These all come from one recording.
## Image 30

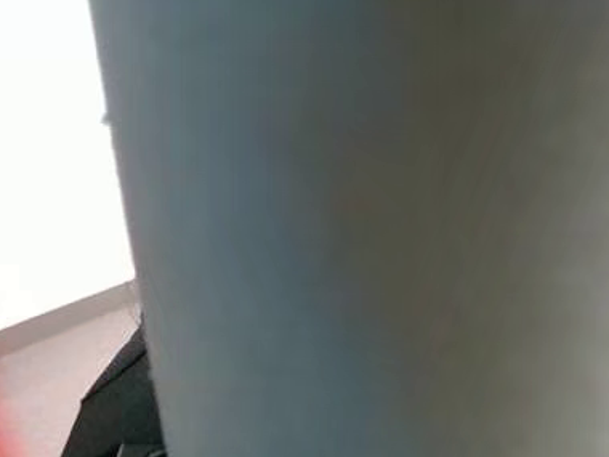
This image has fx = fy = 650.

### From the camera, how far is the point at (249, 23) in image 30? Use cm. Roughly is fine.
4

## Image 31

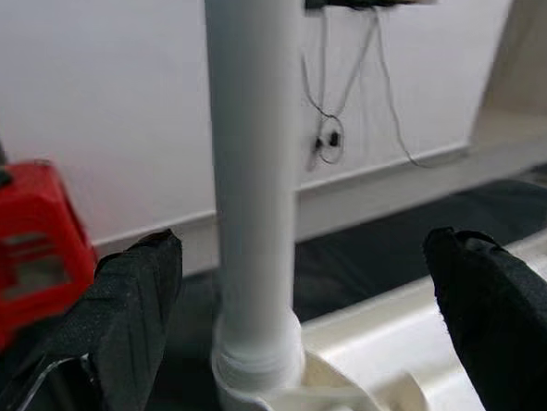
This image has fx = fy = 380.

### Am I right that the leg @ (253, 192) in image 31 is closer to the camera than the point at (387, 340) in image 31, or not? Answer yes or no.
yes

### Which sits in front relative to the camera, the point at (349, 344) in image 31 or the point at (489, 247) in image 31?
point at (489, 247) in image 31

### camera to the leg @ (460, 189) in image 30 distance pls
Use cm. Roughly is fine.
5

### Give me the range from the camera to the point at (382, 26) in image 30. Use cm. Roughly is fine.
4

